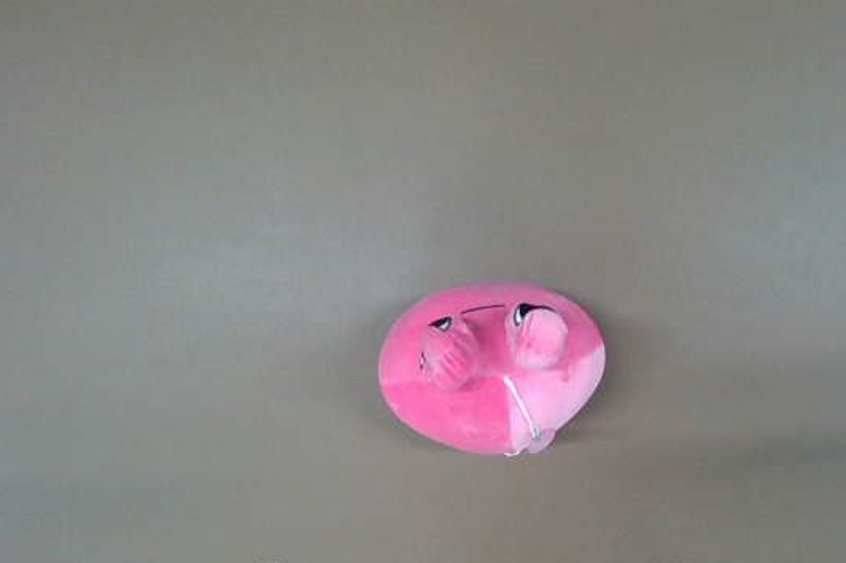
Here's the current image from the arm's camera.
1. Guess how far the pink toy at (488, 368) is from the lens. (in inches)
about 18.0 inches
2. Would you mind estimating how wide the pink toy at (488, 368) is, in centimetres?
about 18.4 centimetres
